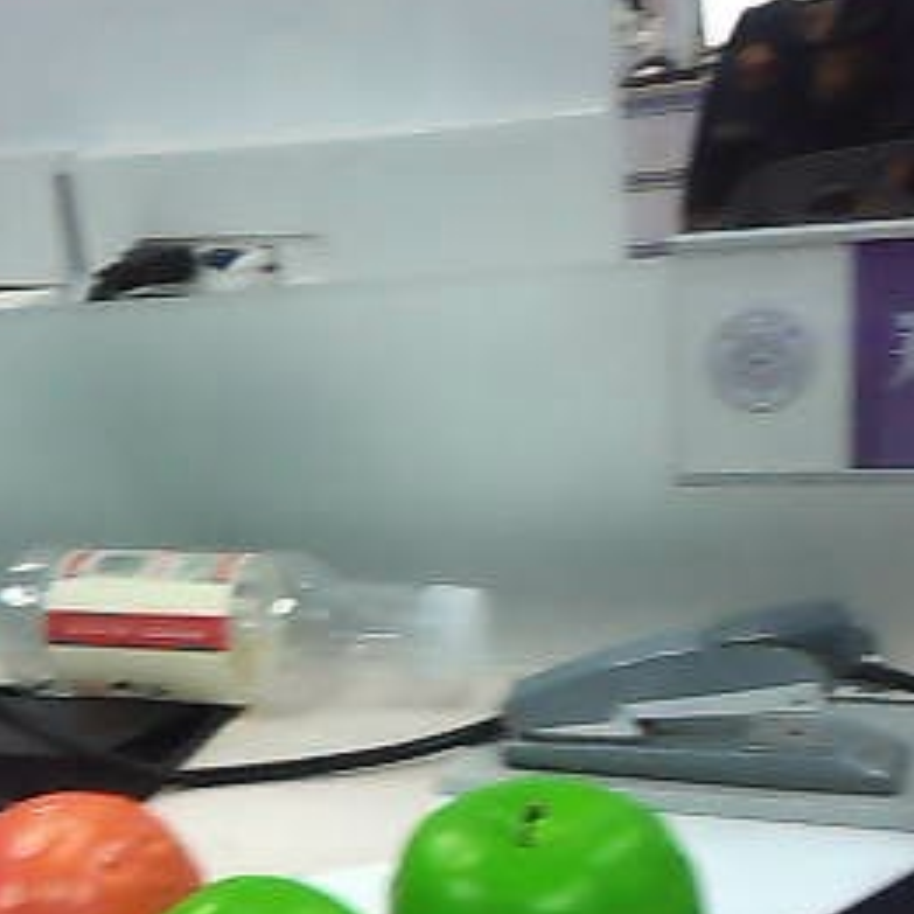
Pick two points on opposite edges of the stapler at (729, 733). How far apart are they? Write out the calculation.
True span ≈ 6.4 cm
Edges: (724, 810), (739, 618)
Apparent span = √((739 − 724)² + (810 − 618)²) = 193 px
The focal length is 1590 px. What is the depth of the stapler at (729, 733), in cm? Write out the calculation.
Depth = focal length × true span ÷ apparent span = 1590 × 6.4 ÷ 193 = 52.7 cm
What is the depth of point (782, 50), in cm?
278.7
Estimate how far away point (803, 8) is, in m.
2.80
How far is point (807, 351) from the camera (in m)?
0.56
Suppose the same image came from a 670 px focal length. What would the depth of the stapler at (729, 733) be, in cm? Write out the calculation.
Depth = focal length × true span ÷ apparent span = 670 × 6.4 ÷ 193 = 22.2 cm
